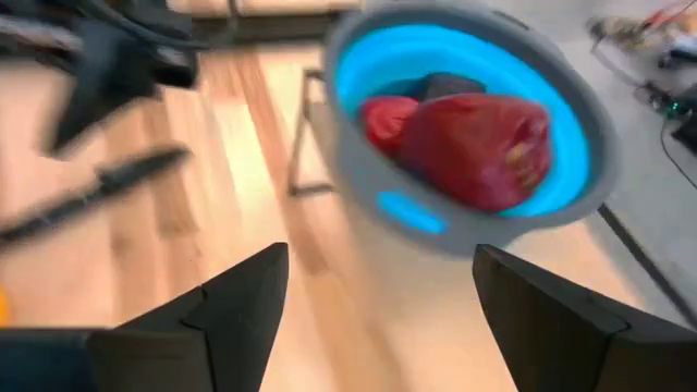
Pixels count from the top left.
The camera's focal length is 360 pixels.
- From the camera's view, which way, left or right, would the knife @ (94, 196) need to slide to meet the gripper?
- right
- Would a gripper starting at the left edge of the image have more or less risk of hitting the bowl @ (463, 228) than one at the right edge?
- less
